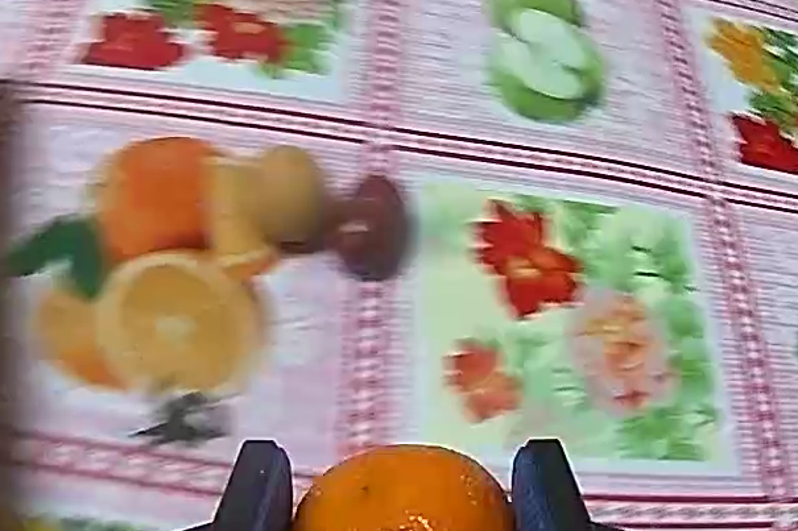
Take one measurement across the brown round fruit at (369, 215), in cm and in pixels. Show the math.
True size: about 3.0 cm
Edges: (369, 175), (369, 279)
Size in the image = 279 - 175 = 104 px
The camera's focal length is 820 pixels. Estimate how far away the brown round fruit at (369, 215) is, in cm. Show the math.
Distance = focal length * true size / size in the image = 820 * 3.0 / 104 = 23.7 cm
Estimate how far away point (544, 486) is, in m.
0.107
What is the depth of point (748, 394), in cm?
23.1
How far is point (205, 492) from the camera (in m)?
0.187
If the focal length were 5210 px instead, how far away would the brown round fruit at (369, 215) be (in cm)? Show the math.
Distance = focal length * true size / size in the image = 5210 * 3.0 / 104 = 150.3 cm
